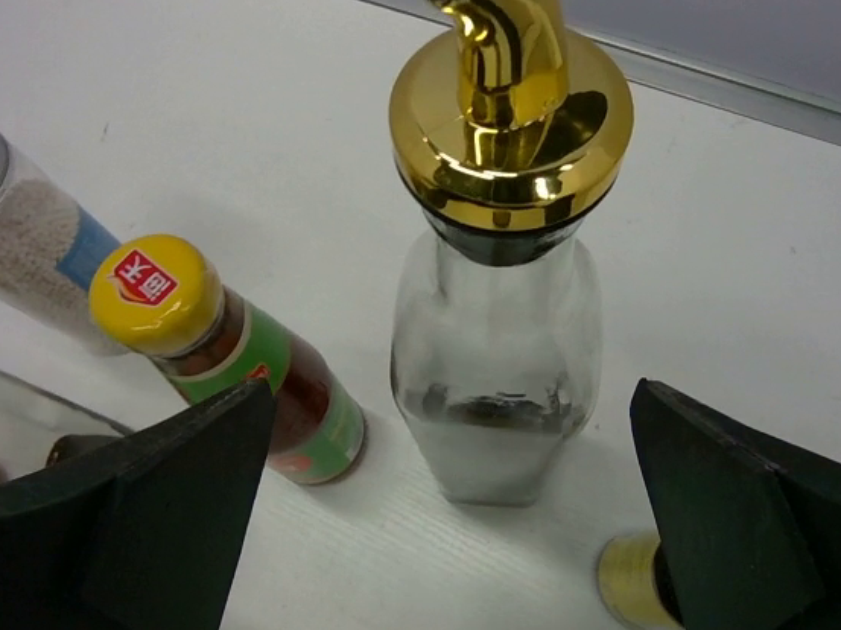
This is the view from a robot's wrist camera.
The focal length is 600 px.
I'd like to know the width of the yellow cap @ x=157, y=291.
3.4 cm.
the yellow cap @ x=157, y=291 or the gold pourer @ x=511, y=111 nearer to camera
The gold pourer.
